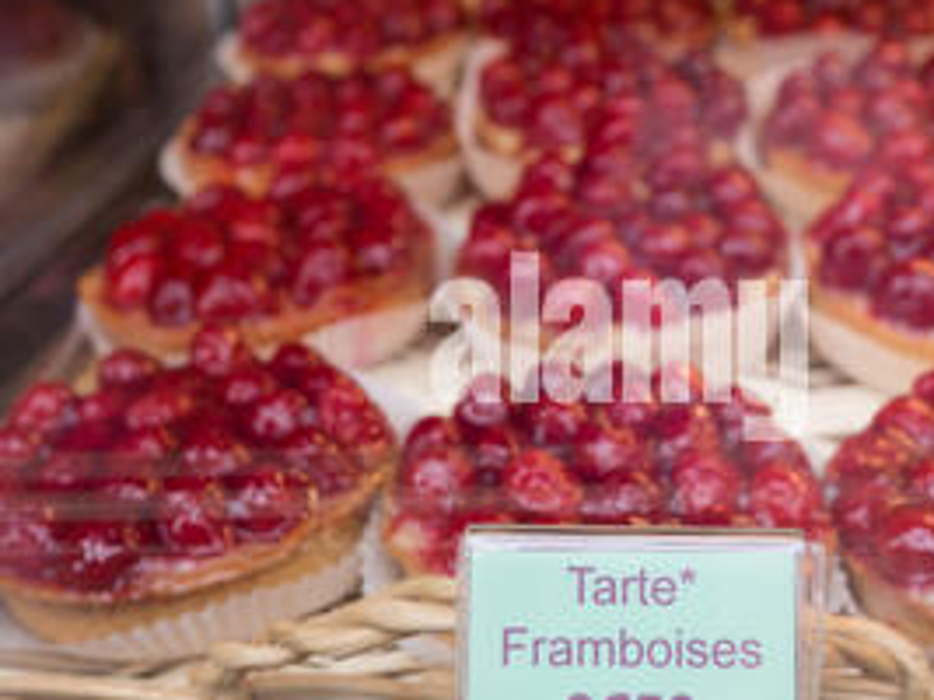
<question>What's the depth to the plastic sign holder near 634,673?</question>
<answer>454 mm</answer>
